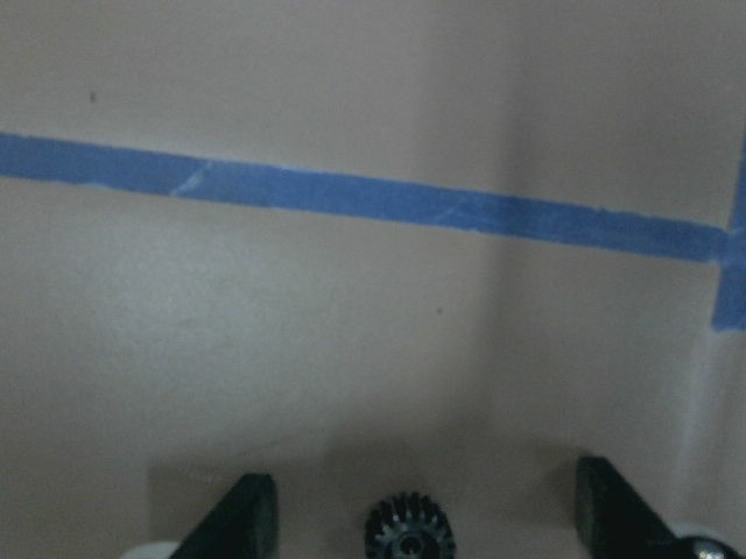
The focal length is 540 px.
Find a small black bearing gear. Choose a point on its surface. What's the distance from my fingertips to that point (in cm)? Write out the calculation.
Where the fingertips would meet: at (418, 475), depth: about 16.0 cm
Small black bearing gear: at (408, 530), depth: about 13.3 cm
Forward = object depth - fingertip depth = 13.3 - 16.0 = -2.7 cm
Right of the fingertips: about -0.4 cm
Down from the fingertips: about 0.4 cm
Total distance = sqrt(forward^2 + right^2 + down^2) = sqrt((-2.7)^2 + (-0.4)^2 + 0.4^2) = 2.8 cm
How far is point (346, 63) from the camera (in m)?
0.129
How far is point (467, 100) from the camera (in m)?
0.132
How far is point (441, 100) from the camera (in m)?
0.131
